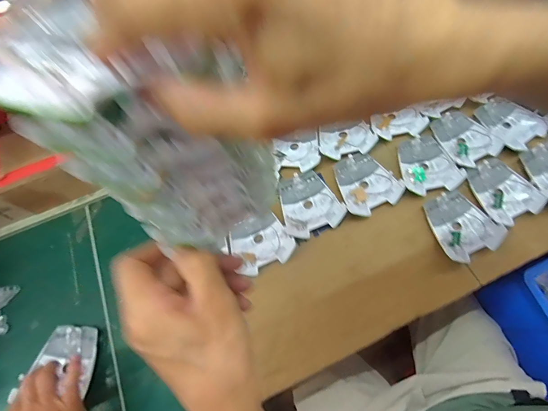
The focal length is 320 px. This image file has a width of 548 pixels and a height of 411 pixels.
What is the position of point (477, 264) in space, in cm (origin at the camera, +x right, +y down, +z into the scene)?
(31.3, 9.1, 45.8)

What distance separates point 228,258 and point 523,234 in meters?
0.48

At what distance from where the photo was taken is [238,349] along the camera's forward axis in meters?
0.21

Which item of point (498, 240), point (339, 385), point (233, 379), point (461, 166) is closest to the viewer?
point (233, 379)

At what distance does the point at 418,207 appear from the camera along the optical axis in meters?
0.50

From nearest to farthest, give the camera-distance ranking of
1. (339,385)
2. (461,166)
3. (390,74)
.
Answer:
(390,74), (461,166), (339,385)

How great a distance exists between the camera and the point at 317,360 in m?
0.45

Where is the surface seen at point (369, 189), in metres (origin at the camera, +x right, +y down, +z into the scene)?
(0.165, -0.028, 0.530)

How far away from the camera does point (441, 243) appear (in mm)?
466

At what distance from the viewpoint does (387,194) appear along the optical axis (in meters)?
0.51

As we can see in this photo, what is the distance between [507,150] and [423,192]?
0.17 meters

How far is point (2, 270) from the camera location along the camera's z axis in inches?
22.77

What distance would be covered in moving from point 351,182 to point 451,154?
0.18m

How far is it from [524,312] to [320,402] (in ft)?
1.30

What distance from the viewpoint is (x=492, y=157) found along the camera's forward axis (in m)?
0.51

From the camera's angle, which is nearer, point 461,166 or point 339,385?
point 461,166

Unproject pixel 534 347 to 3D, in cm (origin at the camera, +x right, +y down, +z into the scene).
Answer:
(46.2, 25.2, 51.6)

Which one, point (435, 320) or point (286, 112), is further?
point (435, 320)

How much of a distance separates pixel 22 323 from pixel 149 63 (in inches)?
23.50

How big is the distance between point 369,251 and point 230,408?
349 mm

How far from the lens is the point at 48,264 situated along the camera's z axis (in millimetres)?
577

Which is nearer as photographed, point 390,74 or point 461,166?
point 390,74

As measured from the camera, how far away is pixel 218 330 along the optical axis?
21.2 centimetres
